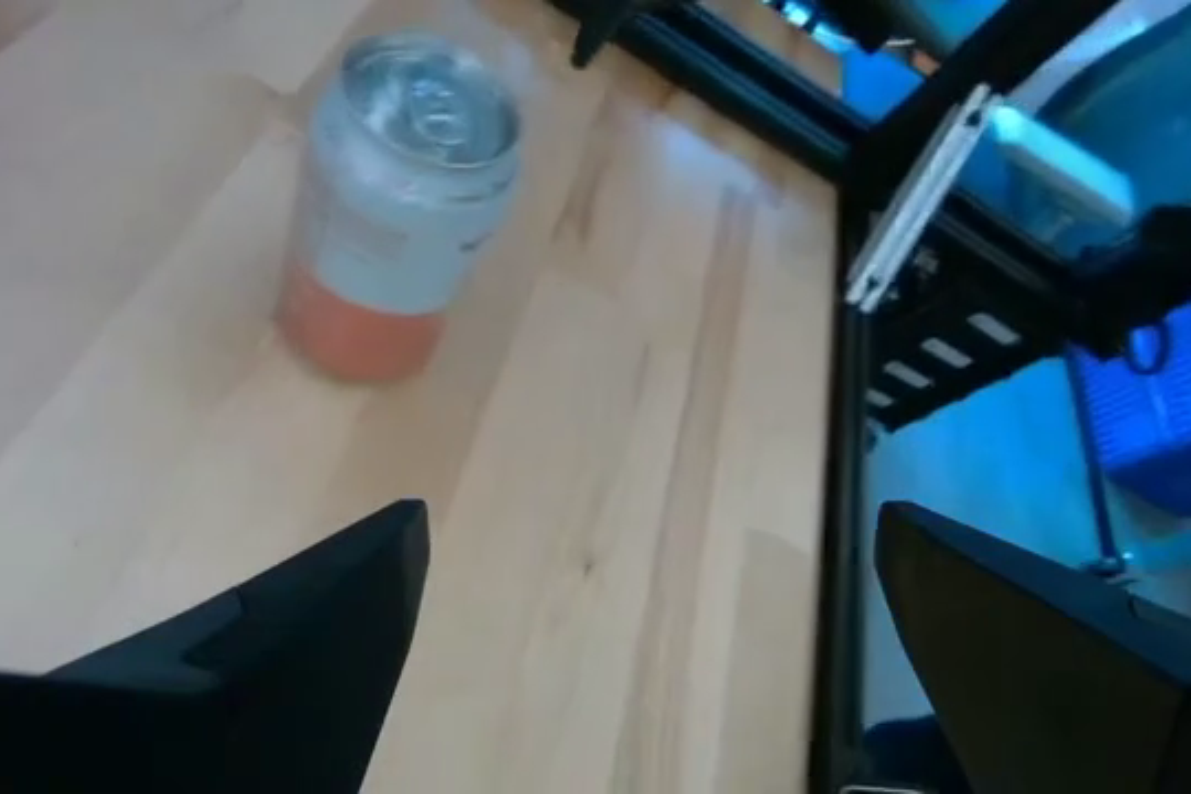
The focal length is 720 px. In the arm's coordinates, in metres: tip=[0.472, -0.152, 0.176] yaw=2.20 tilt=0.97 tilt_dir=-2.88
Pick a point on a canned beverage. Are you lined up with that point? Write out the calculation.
Canned beverage: at (413, 129)
Spot straight below the gripper: (372, 692)
Error right in the image ≈ -0.037 m (as if seen from straight overhead; perspective puts the point's pixel right of the landing spot)
Error up in the image ≈ 0.136 m
Image right, in the arm's axes = (cos(yaw), sin(yaw)) = (cos(2.20), sin(2.20)) = (-0.589, 0.808)
Image up, in the arm's axes = (-sin(yaw), cos(yaw)) = (-0.808, -0.589)
Move = error right * image right + error up * image up = -0.037 * (-0.589, 0.808) + 0.136 * (-0.808, -0.589) = (-0.088, -0.110) m
New position = tip + move = (0.472, -0.152) + (-0.088, -0.110) = (0.384, -0.262) m
Length of the move = sqrt((-0.088)^2 + (-0.110)^2) = 0.141 m
Lined up (within 0.02 m)? 0.141 >= 0.02, so no
